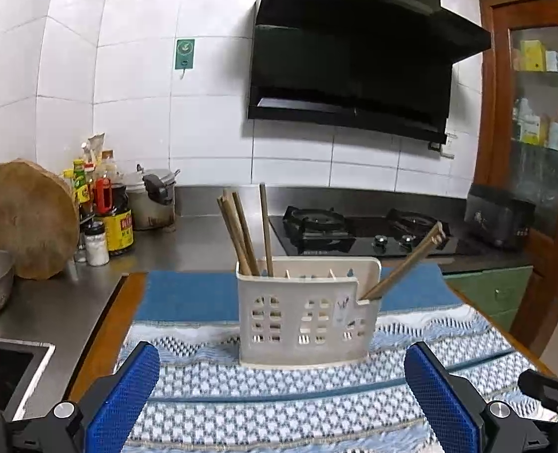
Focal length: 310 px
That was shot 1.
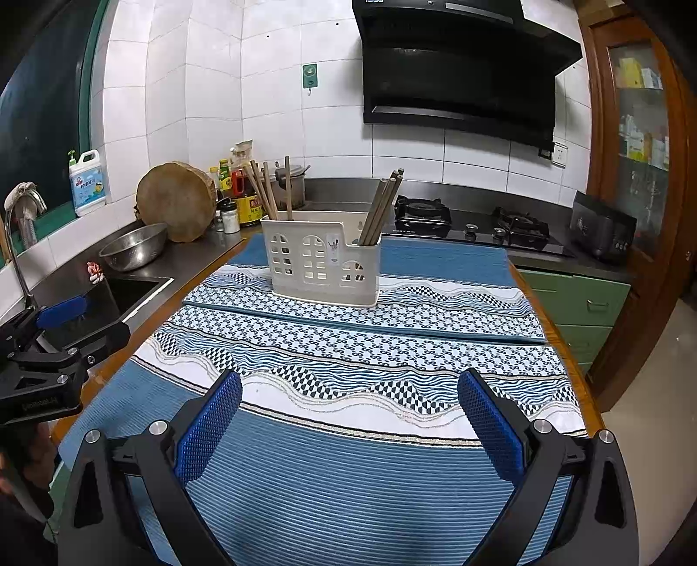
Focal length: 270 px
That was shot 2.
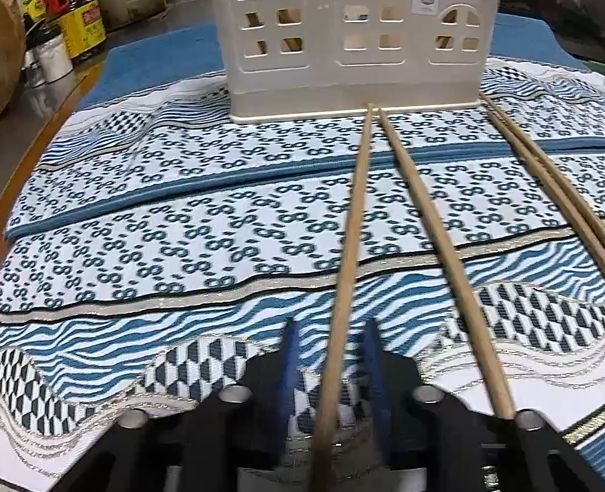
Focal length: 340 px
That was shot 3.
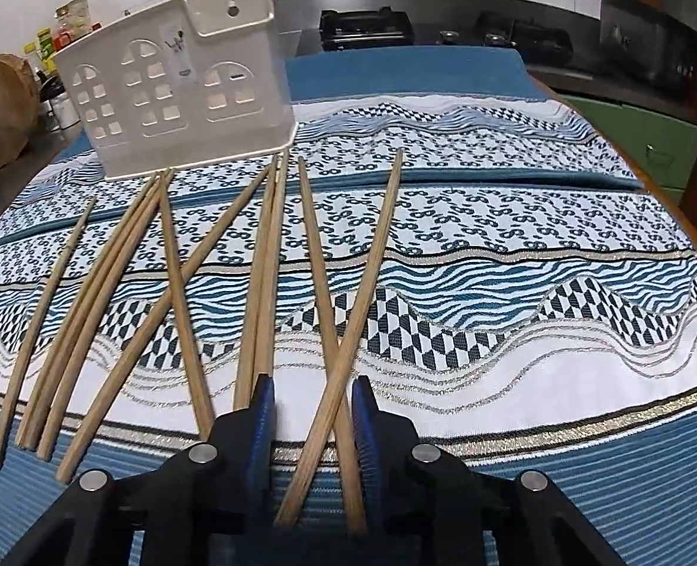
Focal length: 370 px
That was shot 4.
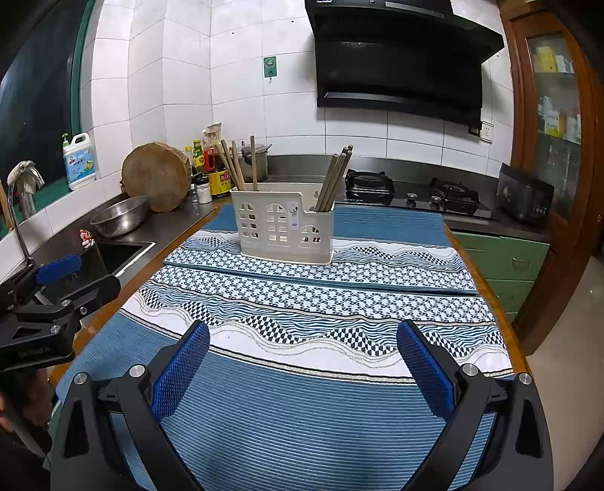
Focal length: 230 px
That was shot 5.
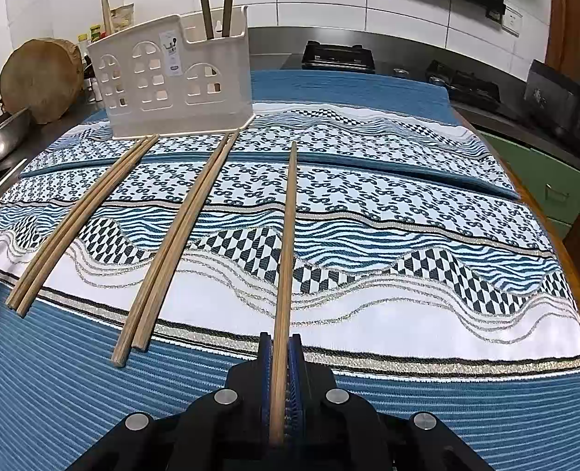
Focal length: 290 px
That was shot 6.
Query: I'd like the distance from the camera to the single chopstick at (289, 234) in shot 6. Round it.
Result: 0.18m
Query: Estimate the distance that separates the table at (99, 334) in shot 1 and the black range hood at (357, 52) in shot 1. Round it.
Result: 1.23m
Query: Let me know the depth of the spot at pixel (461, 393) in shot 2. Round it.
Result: 0.10m
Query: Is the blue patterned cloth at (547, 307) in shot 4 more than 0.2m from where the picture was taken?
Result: no
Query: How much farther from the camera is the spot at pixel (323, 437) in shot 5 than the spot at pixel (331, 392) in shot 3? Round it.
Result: 0.07m
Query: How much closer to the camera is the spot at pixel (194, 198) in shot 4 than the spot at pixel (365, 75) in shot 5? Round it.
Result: 0.60m
